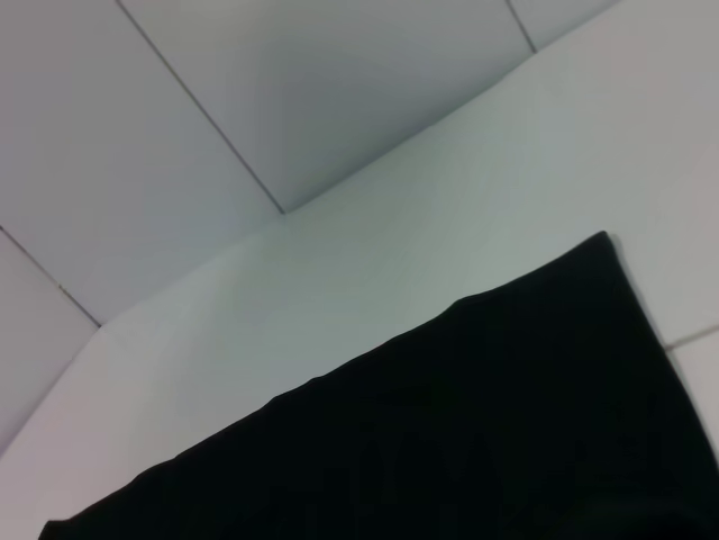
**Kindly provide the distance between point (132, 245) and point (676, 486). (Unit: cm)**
around 92.3 centimeters

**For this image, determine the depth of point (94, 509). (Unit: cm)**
around 59.0 centimeters

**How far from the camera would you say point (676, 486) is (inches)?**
around 10.5 inches

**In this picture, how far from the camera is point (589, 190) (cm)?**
around 48.9 centimeters

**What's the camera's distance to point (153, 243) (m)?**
around 1.038 meters

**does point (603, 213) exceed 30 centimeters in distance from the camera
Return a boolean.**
true

